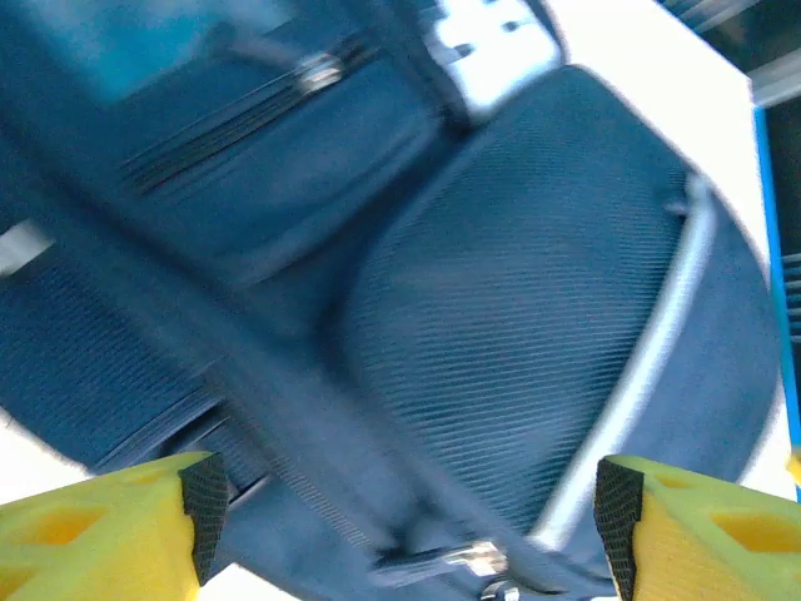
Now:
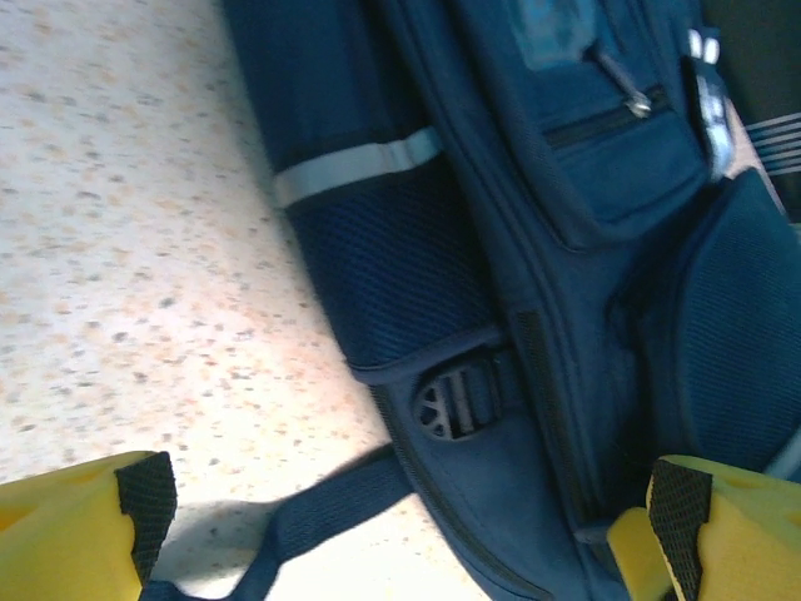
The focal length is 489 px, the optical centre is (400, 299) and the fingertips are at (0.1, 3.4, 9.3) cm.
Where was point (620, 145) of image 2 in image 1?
[282, 137]
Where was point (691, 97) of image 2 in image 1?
[417, 26]
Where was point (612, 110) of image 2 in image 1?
[262, 101]
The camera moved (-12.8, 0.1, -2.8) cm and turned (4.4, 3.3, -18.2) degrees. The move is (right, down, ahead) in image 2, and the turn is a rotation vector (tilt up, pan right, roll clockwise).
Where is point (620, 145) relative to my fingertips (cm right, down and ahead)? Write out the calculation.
In image 1: (282, 137)
Lens distortion: small
With the camera's turn undone = (282, 137) rotated by (-4.4, -3.3, 18.2) degrees = (306, 143)
Shift in x = 306 − 620 = -314 px
Pixels from centre = 306 − 400 = -94 px
Depth = (focal length × move right − pixels from centre × move ahead) ÷ shift = (489 × (-12.8) − (-94) × (-2.8)) ÷ (-314) = (-6259.2 − 263.2) ÷ (-314) = -6522.4 ÷ (-314) = 20.8 cm
Right of the camera = (x − centre x) × depth ÷ focal length = (620 − 400) × 20.8 ÷ 489 = 9.4 cm
Down from the camera = (y − centre y) × depth ÷ focal length = (145 − 299) × 20.8 ÷ 489 = -6.6 cm
Offset = (right, down, depth) − fingertips = (9.4, -6.6, 20.8) − (0.1, 3.4, 9.3) = (9.3, -10.0, 11.5) cm
Between the fingers? no
